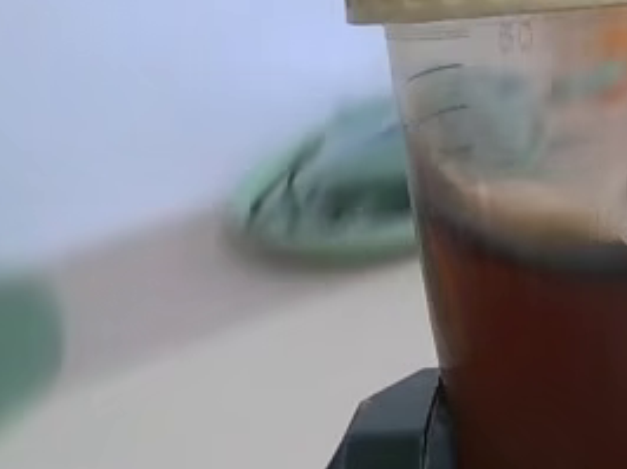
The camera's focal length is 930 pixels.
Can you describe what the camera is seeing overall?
A clear container with printed markings, partly filled with dark liquid, is close to the camera on the right, with a dark gripper part beside it. Behind it, out of focus, are a green dish-like object and another green shape at the left edge, on a pale surface.
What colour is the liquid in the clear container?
Dark reddish brown
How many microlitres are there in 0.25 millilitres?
There are 250 microlitres in 0.25 millilitres.
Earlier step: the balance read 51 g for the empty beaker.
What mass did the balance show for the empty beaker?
The balance showed 51 g for the empty beaker.
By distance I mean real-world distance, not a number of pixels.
If I drew a straight line from the spot at column 279, row 236 to the spot at column 465, row 17, how long would it be?
Around 47.9 cm
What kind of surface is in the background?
A pale, plain surface
